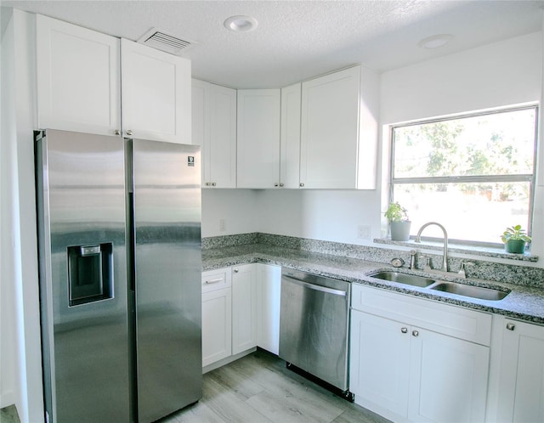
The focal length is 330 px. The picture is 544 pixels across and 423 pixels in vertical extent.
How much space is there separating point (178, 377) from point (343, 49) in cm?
236

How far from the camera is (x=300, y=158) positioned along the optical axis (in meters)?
2.80

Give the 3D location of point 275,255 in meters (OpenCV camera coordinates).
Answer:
(0.03, 0.38, 2.85)

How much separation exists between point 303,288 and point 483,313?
1.14 m

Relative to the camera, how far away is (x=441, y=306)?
1.80 m

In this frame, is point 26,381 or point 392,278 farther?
point 392,278

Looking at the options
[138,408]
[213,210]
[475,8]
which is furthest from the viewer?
[213,210]

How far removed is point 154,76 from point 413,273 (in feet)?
7.12

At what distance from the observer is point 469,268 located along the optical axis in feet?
7.08

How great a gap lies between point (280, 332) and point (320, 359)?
0.40 m

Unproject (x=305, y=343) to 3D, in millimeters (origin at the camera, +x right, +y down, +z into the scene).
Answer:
(249, 981, 2447)

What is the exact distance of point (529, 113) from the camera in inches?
81.7

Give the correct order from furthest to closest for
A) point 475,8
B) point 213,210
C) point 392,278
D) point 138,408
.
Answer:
1. point 213,210
2. point 392,278
3. point 138,408
4. point 475,8

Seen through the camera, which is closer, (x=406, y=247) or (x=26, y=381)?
(x=26, y=381)

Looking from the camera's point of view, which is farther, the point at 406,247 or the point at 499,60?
the point at 406,247

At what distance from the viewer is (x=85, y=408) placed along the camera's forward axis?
173 centimetres

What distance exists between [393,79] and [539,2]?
1021 millimetres

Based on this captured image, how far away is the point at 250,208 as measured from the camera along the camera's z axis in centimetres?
351

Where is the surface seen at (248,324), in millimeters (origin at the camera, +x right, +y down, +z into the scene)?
(-197, 955, 2775)

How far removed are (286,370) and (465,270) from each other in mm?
1535

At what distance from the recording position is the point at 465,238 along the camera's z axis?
2.35 metres

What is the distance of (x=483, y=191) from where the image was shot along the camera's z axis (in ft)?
7.46

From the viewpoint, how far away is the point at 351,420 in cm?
207
